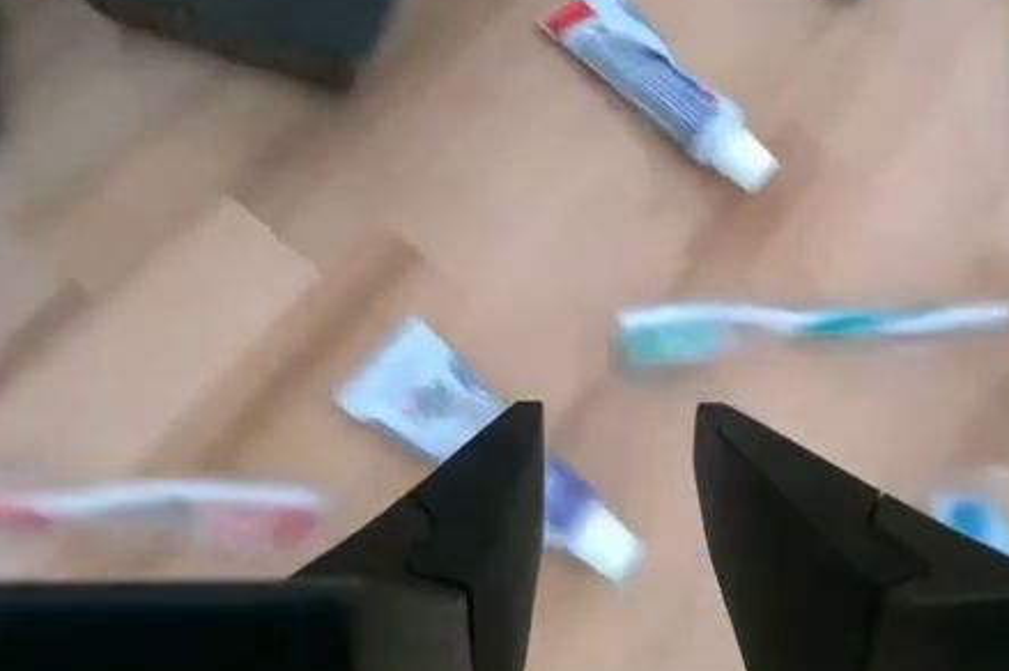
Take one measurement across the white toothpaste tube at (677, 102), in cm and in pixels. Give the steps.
True span: about 10.1 cm
Edge pixels: (576, 1), (762, 188)
Apparent span = sqrt((762 - 576)^2 + (188 - 1)^2) = 264 px
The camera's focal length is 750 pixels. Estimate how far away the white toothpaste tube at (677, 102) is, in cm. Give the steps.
Distance = focal length * true span / apparent span = 750 * 10.1 / 264 = 28.7 cm
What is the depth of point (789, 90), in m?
0.298
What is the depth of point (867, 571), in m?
0.060
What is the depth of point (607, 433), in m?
0.251
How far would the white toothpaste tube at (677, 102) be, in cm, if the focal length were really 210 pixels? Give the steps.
Distance = focal length * true span / apparent span = 210 * 10.1 / 264 = 8.0 cm
